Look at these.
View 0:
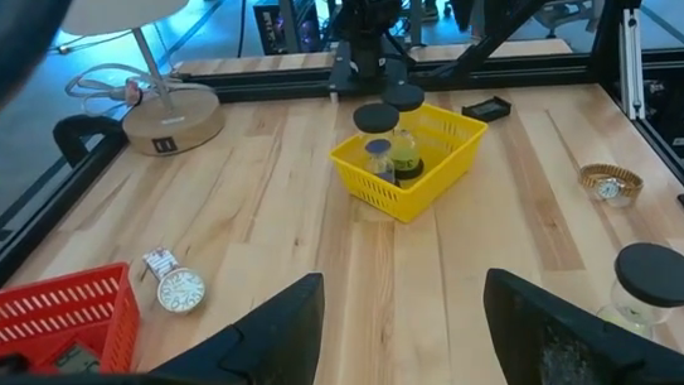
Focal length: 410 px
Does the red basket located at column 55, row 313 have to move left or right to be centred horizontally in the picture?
Right
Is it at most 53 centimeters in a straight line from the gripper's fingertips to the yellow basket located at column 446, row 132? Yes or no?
Yes
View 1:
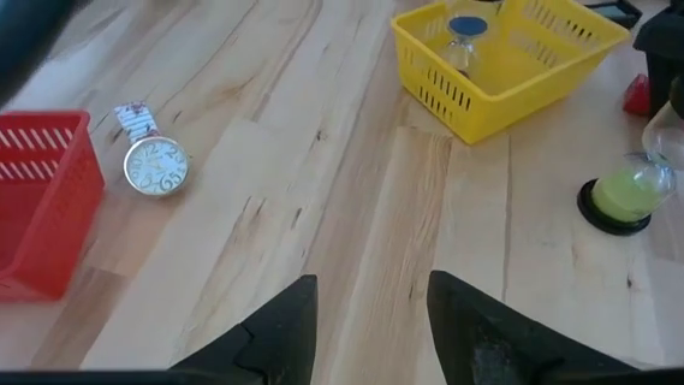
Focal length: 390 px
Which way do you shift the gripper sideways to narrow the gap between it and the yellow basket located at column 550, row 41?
Right
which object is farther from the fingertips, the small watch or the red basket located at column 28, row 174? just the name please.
The red basket
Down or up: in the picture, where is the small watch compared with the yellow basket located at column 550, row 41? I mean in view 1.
Down
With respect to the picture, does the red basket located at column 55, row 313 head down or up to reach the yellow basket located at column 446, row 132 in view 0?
Up
